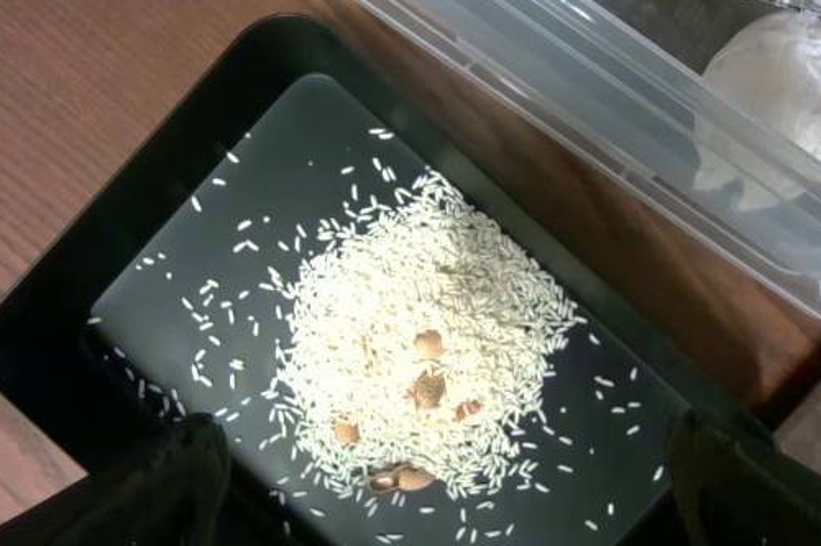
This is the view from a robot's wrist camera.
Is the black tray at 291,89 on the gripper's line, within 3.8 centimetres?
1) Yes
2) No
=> 2
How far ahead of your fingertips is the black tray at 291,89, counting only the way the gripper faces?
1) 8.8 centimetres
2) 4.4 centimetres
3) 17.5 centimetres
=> 3
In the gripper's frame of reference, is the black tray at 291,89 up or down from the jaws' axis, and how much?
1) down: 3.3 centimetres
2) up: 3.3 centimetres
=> 2
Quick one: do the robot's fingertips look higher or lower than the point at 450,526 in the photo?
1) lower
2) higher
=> 2
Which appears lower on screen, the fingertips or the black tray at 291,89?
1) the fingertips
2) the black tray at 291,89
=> 1
